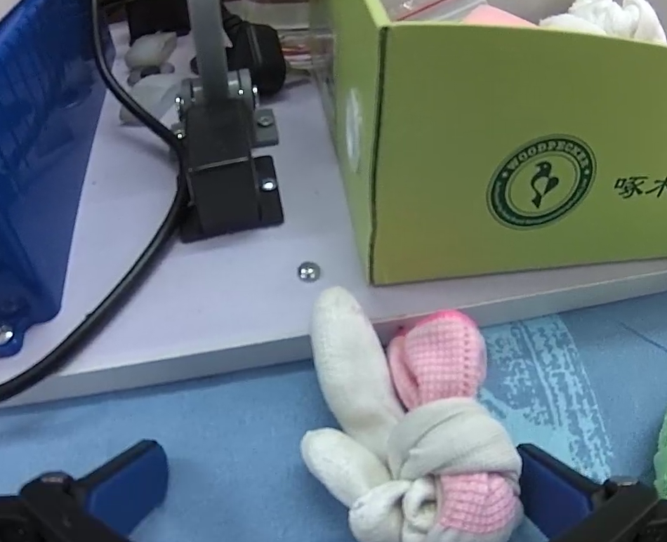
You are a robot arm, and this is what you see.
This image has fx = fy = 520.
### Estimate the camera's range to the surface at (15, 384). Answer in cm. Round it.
14 cm.

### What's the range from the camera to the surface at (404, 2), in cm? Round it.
24 cm, roughly.

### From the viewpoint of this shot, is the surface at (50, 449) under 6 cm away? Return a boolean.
false

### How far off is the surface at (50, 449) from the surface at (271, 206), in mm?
Looks like 116 mm.

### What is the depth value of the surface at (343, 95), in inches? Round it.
Depth: 7 in.

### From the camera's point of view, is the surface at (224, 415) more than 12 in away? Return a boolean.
false

